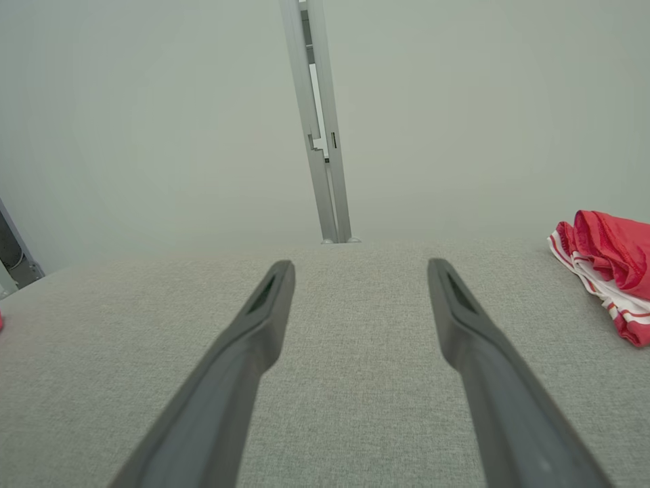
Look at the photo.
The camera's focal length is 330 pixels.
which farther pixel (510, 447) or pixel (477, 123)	pixel (477, 123)
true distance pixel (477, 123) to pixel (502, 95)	3 inches
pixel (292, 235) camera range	35 inches
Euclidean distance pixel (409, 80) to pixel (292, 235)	18 inches
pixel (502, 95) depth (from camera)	26 inches
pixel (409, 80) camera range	27 inches
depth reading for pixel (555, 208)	28 inches
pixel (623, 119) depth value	24 inches
